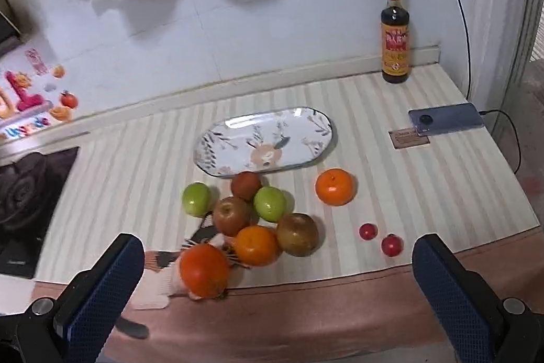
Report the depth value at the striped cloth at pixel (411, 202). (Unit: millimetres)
The depth is 497 mm.
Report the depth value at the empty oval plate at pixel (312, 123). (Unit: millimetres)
The depth is 650 mm.
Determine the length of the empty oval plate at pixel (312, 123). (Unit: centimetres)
Roughly 27.9 cm.
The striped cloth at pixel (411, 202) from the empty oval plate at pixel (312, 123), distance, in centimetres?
My estimate is 25.5 cm.
